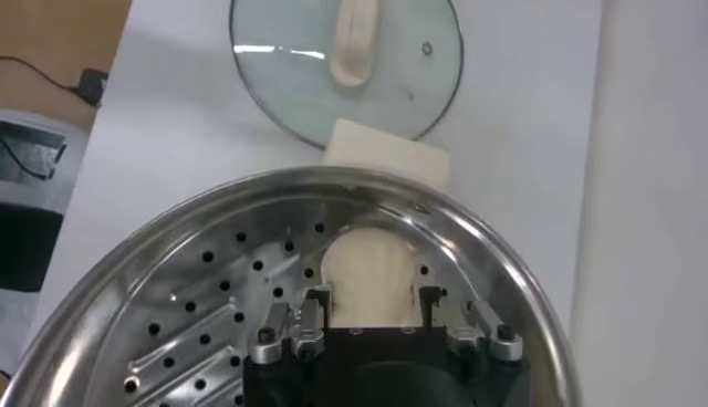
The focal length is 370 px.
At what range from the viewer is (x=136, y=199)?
1.235 feet

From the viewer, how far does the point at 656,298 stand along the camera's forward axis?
19.23 inches

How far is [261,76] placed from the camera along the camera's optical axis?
1.357ft

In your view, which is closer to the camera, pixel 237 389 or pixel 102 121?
pixel 237 389

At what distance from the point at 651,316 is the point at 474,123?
35.2cm

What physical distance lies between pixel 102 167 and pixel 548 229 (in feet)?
1.719

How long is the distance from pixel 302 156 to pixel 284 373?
11.94 inches

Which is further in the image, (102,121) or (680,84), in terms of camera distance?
(680,84)

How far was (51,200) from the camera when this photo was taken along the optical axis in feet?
2.584

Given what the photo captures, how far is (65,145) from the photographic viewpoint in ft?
2.687

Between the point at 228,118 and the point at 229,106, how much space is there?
0.014 metres

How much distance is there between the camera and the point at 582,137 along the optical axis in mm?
496

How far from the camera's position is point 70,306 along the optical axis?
0.682 feet

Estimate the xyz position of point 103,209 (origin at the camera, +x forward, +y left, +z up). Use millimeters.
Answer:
(369, 259, 1)

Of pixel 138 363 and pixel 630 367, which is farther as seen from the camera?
pixel 630 367

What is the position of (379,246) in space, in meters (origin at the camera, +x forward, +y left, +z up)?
(0.244, -0.015, -0.024)

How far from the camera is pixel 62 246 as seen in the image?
0.360 metres

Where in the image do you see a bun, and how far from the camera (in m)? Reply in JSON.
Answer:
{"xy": [368, 269], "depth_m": 0.239}
